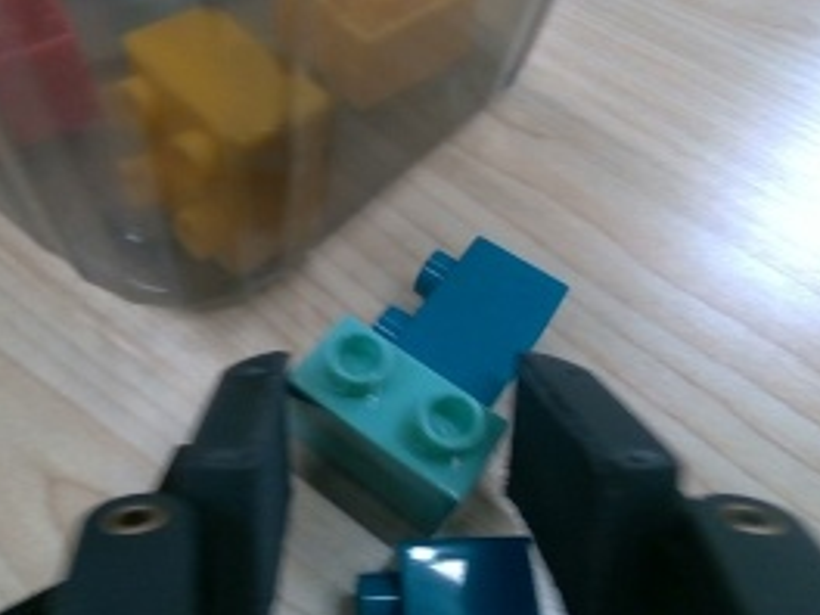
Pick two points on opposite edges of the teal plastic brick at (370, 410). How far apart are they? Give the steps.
True span: about 2.7 cm
Edge pixels: (303, 362), (472, 483)
Span in pixels = sqrt((472 - 303)^2 + (483 - 362)^2) = 208 px
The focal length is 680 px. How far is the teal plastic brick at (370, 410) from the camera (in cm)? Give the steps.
Depth = focal length * true span / span in pixels = 680 * 2.7 / 208 = 8.8 cm
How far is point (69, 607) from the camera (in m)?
0.054
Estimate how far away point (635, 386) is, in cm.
12.8
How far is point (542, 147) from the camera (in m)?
0.158
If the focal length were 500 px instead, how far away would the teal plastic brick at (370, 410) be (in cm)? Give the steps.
Depth = focal length * true span / span in pixels = 500 * 2.7 / 208 = 6.5 cm
